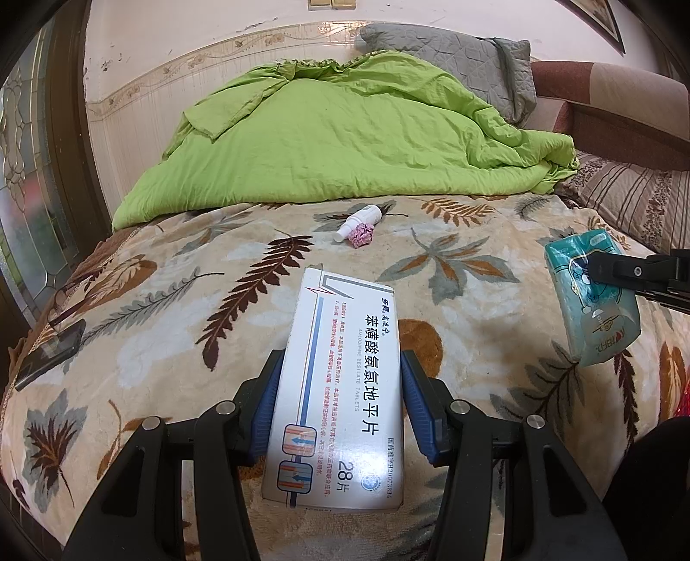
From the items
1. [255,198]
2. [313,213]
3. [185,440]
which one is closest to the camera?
[185,440]

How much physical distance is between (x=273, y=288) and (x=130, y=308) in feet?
0.64

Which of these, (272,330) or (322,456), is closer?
(322,456)

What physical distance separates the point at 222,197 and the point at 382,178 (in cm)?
33.3

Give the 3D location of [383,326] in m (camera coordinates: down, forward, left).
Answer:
(0.018, 0.123, -0.019)

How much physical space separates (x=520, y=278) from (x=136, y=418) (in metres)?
0.37

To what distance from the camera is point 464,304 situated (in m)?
0.22

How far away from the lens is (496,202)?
0.47 m

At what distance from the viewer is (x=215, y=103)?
20.52 inches

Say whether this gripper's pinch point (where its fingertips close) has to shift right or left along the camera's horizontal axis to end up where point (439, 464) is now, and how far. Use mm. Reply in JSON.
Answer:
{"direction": "right", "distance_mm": 29}

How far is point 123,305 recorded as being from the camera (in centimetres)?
25.7

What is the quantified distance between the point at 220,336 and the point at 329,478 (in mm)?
164

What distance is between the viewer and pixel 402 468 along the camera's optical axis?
0.265 ft

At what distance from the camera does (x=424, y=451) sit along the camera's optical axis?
0.234 ft

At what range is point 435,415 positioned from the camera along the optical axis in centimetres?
7.4

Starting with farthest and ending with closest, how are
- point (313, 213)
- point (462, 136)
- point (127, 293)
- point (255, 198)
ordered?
1. point (462, 136)
2. point (255, 198)
3. point (313, 213)
4. point (127, 293)

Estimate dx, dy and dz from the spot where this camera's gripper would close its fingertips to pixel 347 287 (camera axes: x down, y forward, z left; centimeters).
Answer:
(-3.5, 0.4, -0.2)

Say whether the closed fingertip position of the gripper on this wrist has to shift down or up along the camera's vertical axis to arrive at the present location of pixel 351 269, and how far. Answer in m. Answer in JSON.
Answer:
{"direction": "up", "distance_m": 0.054}

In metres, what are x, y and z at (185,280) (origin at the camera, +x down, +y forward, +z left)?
(-0.009, 0.281, 0.191)

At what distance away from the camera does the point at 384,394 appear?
0.10 meters

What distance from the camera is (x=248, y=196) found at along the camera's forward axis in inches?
19.43

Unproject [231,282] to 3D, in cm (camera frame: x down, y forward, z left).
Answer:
(-0.5, 26.6, 12.0)

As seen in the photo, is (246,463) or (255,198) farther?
(255,198)

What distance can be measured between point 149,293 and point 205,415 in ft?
0.97

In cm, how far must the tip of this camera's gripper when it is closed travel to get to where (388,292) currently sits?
4.1

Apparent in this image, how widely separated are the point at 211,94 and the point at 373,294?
849 mm

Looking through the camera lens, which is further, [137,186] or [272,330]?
[137,186]
